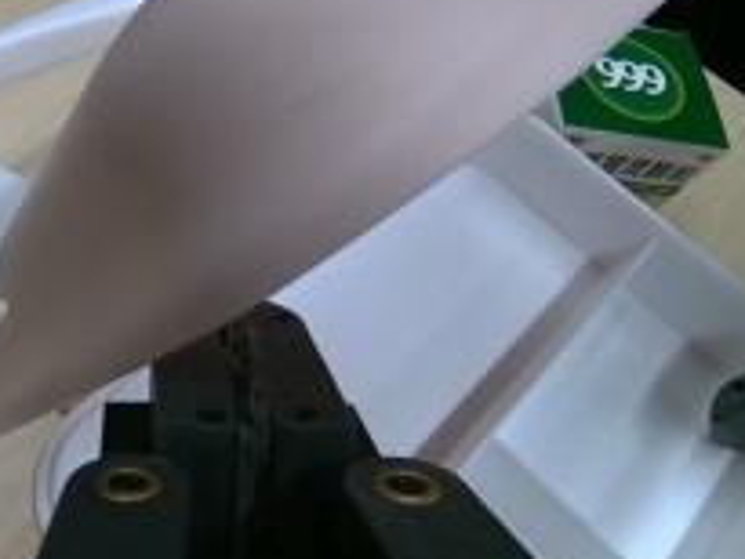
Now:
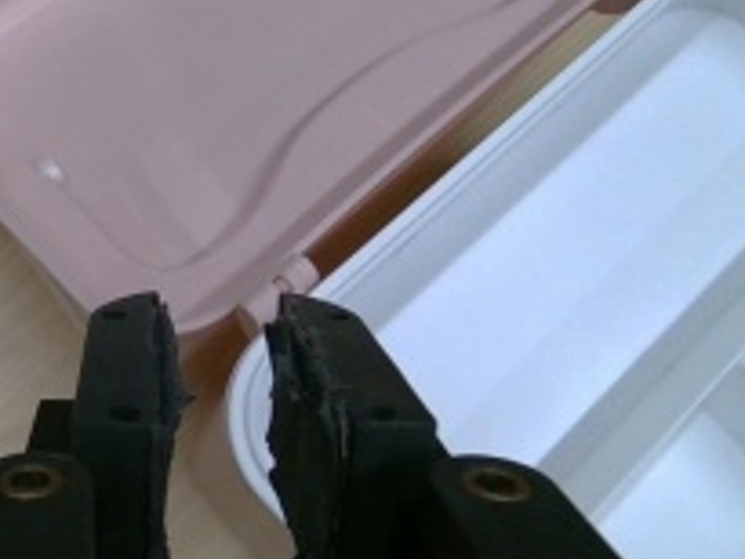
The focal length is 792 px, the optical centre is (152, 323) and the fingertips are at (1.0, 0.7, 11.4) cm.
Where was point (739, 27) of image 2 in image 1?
[489, 177]
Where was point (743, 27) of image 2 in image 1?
[494, 178]
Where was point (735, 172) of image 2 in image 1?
[496, 291]
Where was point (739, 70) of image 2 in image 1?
[491, 210]
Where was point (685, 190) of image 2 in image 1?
[456, 306]
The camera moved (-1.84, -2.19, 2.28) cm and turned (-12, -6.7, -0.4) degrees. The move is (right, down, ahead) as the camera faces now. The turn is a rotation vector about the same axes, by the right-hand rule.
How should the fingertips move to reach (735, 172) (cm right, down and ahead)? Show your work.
Same point in image 1: (496, 291)
Lens distortion: small
Without the rotation = (496, 291) rotated by (12, 6.7, 0.4) degrees = (627, 116)
Shift in x = 627 - 735 = -108 px
Pixels from centre = 627 - 152 = 475 px
Depth = (focal length × move right - pixels from centre × move ahead) / shift = (792 × (-1.84) - 475 × 2.28) / (-108) = (-1457.28 - 1083) / (-108) = -2540.28 / (-108) = 23.5 cm
Right of the camera ≈ 17.5 cm
Down from the camera ≈ -4.6 cm
From the fingertips = (right, down, depth) - fingertips = (17.5, -4.6, 23.5) - (1.0, 0.7, 11.4) = (16.5, -5.3, 12.1) cm
Would closing now pinch that exact spot? no
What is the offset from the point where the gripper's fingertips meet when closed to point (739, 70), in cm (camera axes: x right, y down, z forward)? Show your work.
Same point in image 1: (491, 210)
Lens distortion: small
Without the rotation = (491, 210) rotated by (12, 6.7, 0.4) degrees = (632, 23)
Shift in x = 632 - 739 = -107 px
Pixels from centre = 632 - 152 = 480 px
Depth = (focal length × move right - pixels from centre × move ahead) / shift = (792 × (-1.84) - 480 × 2.28) / (-107) = (-1457.28 - 1094.4) / (-107) = -2551.68 / (-107) = 23.8 cm
Right of the camera ≈ 17.9 cm
Down from the camera ≈ -7.7 cm
From the fingertips = (right, down, depth) - fingertips = (17.9, -7.7, 23.8) - (1.0, 0.7, 11.4) = (16.9, -8.4, 12.4) cm
Would closing now pinch that exact spot? no
